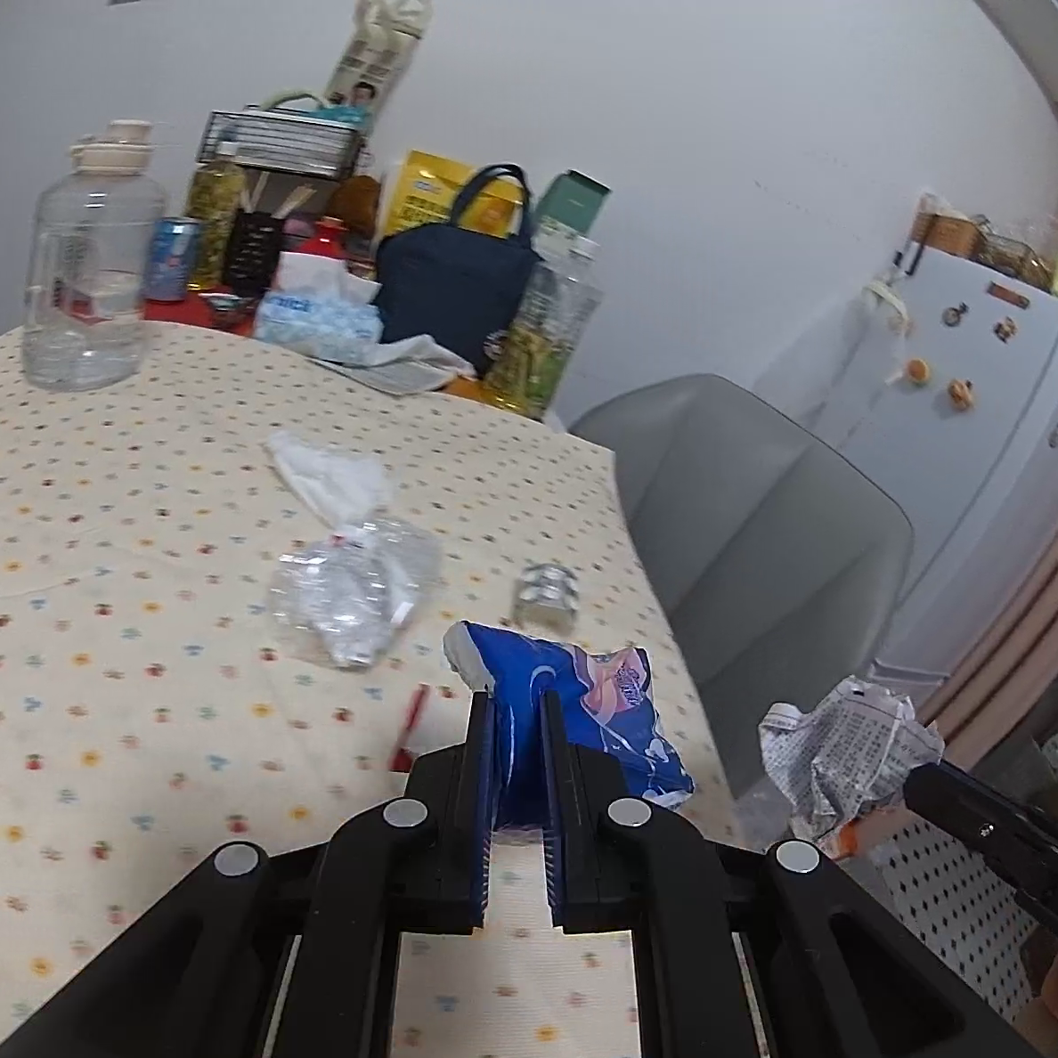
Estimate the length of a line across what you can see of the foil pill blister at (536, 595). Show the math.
True size ≈ 4.0 cm
Edges: (513, 591), (578, 604)
Apparent size = √((578 − 513)² + (604 − 591)²) = 66 px
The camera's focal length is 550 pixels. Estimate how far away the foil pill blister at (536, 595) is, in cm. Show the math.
Distance = focal length × true size ÷ apparent size = 550 × 4.0 ÷ 66 = 33.3 cm
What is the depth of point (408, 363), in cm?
63.3
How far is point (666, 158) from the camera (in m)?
0.795
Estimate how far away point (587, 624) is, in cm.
35.8
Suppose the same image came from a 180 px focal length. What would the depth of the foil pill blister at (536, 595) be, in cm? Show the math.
Distance = focal length × true size ÷ apparent size = 180 × 4.0 ÷ 66 = 10.9 cm
